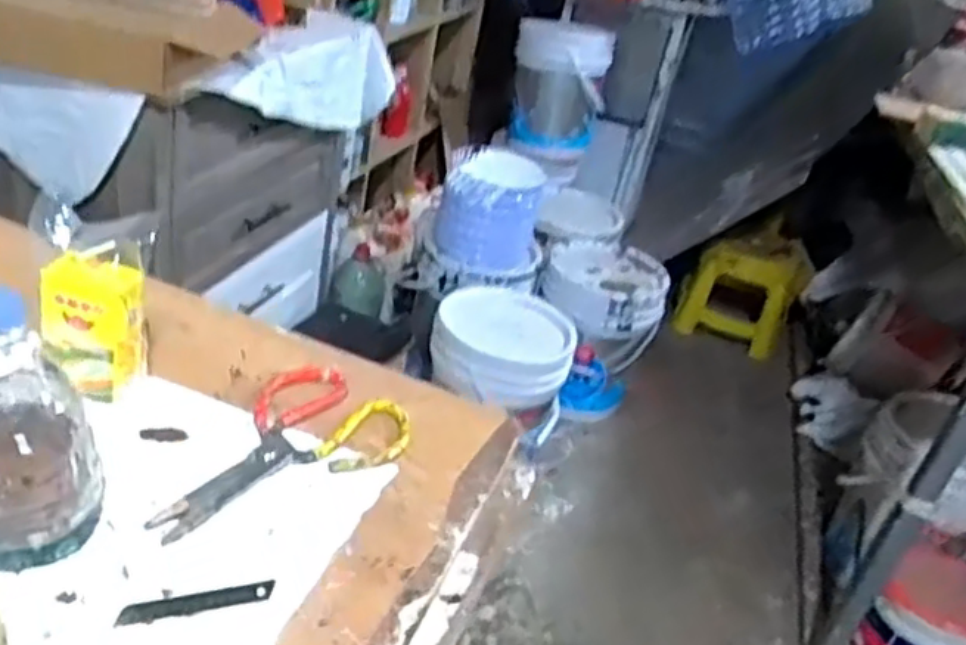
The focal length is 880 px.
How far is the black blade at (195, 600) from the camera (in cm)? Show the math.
Opposite edges: (116, 617), (273, 590)
Real size parallel to the image plane ≈ 10.1 cm
Apparent size = √((273 - 116)² + (617 - 590)²) = 159 px
Distance from the camera = focal length · real size / apparent size = 880 · 10.1 / 159 = 55.9 cm
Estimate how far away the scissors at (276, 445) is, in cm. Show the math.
Opposite edges: (144, 524), (409, 425)
Real size parallel to the image plane ≈ 21.9 cm
Apparent size = √((409 - 144)² + (524 - 425)²) = 283 px
Distance from the camera = focal length · real size / apparent size = 880 · 21.9 / 283 = 68.1 cm
